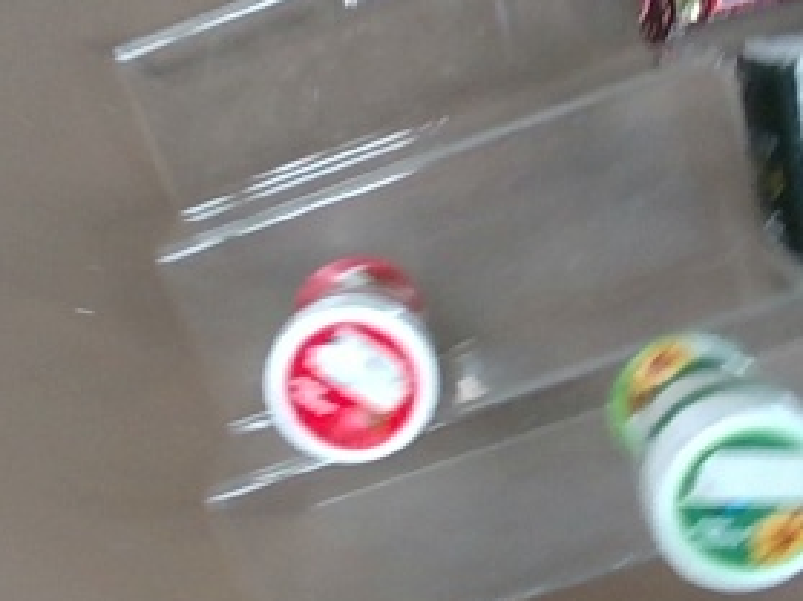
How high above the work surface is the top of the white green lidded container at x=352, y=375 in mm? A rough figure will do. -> Its top is 171 millimetres up.
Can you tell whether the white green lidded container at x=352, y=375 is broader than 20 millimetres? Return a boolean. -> true
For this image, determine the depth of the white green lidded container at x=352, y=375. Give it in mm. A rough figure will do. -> It's 362 millimetres away.
